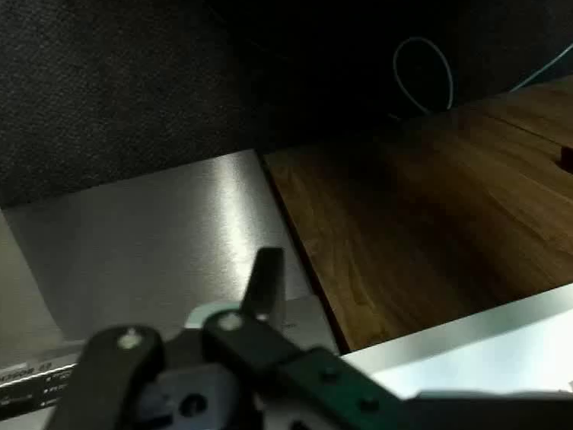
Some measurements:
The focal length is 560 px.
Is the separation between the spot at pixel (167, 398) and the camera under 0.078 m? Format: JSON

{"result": false}

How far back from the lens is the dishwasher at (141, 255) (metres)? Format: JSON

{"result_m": 0.812}

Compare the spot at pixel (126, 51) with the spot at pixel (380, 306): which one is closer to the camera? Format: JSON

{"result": "spot at pixel (380, 306)"}

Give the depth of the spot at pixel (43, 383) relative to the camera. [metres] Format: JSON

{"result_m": 0.550}

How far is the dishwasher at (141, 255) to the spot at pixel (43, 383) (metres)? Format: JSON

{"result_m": 0.282}

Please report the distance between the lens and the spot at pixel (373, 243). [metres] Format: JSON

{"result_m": 0.710}

